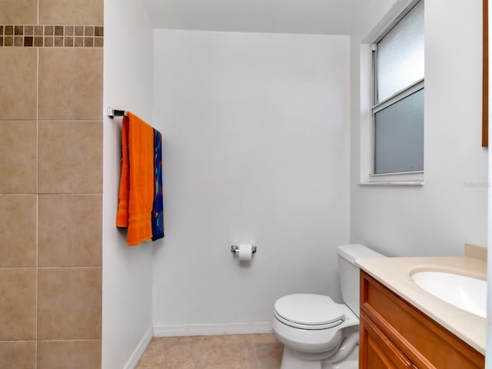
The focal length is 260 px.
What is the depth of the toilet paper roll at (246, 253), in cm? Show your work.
Endpoints: (245, 244), (244, 260)
Real size ~ 12.8 cm
Size in the image = sqrt((245 - 244)**2 + (260 - 244)**2) = 16 px
Depth = focal length * real size / size in the image = 260 * 12.8 / 16 = 208.0 cm
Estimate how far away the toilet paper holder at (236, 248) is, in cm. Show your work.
Endpoints: (231, 249), (256, 249)
Real size ~ 20.2 cm
Size in the image = 256 - 231 = 25 px
Depth = focal length * real size / size in the image = 260 * 20.2 / 25 = 210.1 cm
